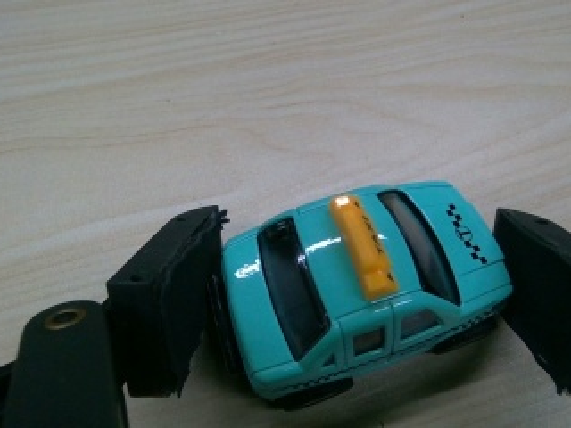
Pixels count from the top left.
Input: A list of the two items meant to run from left to right was accidentally written right to left. Which item heads that mistaken list, the teal toy taxi or the black checkered strip?
Output: the black checkered strip
Input: With the photo rotated by two full turns, is the teal toy taxi to the left or right of the black checkered strip?
Output: left
